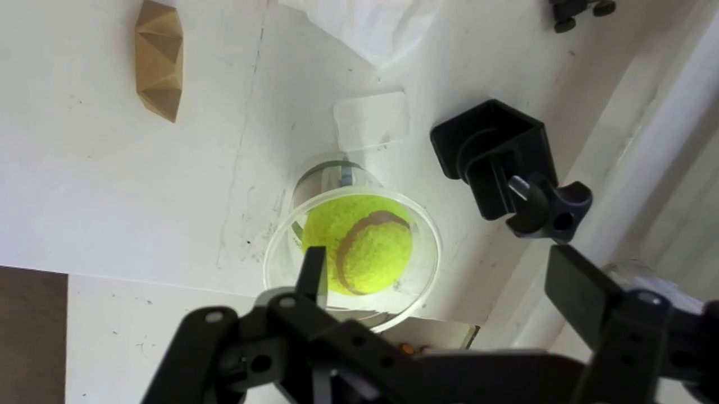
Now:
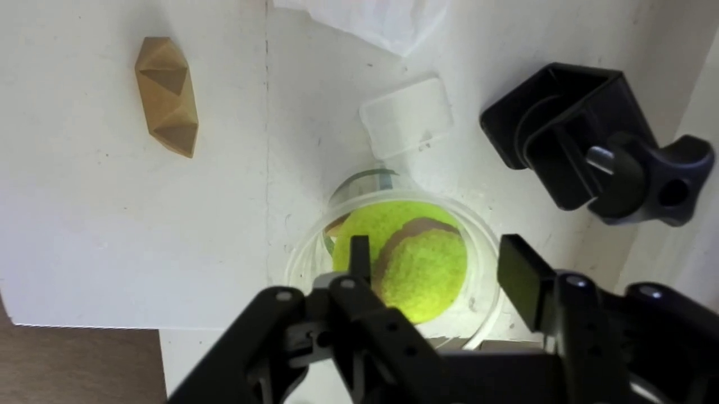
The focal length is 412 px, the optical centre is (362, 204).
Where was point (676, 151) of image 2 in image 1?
[569, 191]
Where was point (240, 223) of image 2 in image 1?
[204, 188]
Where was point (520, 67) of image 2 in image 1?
[469, 97]
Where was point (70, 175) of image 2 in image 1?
[36, 115]
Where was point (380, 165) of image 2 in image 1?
[343, 157]
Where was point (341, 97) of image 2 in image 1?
[320, 92]
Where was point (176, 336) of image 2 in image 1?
[92, 287]
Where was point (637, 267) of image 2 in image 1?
[525, 269]
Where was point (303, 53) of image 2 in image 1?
[294, 47]
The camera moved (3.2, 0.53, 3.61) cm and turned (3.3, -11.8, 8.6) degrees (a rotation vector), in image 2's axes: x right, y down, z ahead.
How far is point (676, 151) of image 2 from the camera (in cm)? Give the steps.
Same point in image 1: (569, 191)
Lens distortion: small
Without the rotation = (569, 191) rotated by (-3.3, 11.8, -8.6) degrees = (685, 173)
Disparity in y = 173 - 151 = 22 px
Pixels from centre = 173 - 204 = -31 px
Depth = (focal length * move down - pixels from centre * move ahead) / disparity = (412 * 0.53 - (-31) * 3.61) / 22 = (218.36 - (-111.91)) / 22 = 330.27 / 22 = 15.0 cm
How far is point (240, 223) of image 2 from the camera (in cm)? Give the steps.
Same point in image 1: (204, 188)
Lens distortion: small
Without the rotation = (204, 188) rotated by (-3.3, 11.8, -8.6) degrees = (296, 228)
Disparity in x = 296 - 240 = 56 px
Pixels from centre = 296 - 362 = -66 px
Depth = (focal length * move right - pixels from centre * move ahead) / disparity = (412 * 3.2 - (-66) * 3.61) / 56 = (1318.4 - (-238.26)) / 56 = 1556.66 / 56 = 27.8 cm
